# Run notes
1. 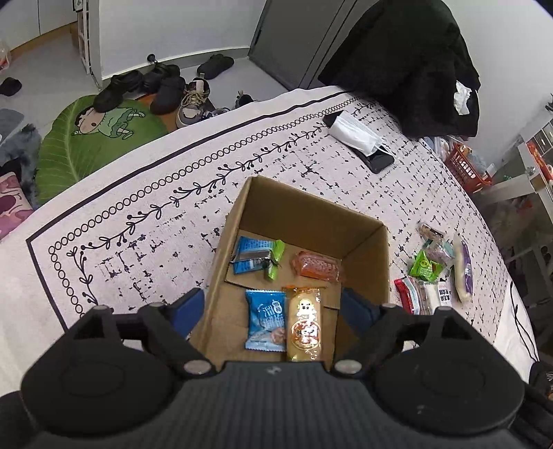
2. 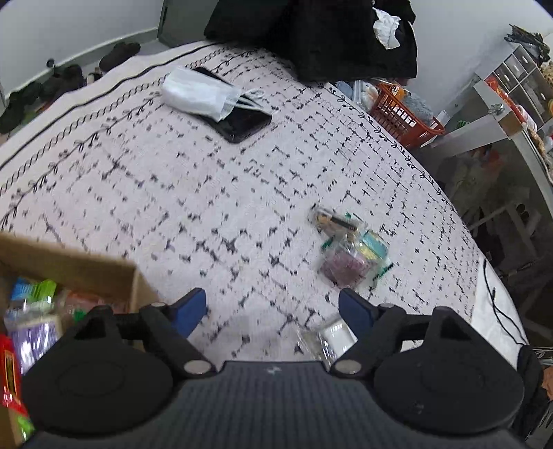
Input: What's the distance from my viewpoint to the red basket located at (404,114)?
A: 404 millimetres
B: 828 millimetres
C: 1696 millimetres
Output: A
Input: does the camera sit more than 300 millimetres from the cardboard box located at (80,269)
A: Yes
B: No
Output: B
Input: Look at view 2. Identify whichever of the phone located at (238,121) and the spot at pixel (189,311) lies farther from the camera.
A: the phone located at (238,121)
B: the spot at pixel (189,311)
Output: A
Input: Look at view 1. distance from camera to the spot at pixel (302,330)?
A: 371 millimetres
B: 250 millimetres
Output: B
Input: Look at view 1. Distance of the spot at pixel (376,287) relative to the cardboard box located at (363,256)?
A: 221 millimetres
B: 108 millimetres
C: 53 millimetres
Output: C
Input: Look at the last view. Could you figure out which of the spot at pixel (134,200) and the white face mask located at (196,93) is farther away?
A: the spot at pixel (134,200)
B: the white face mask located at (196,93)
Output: B
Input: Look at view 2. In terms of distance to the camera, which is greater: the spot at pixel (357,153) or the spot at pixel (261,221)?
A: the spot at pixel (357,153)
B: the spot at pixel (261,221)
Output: A
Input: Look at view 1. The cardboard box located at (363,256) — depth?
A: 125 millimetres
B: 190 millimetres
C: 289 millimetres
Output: C
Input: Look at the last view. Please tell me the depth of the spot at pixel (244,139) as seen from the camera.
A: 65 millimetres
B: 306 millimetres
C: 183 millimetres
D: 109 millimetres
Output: B
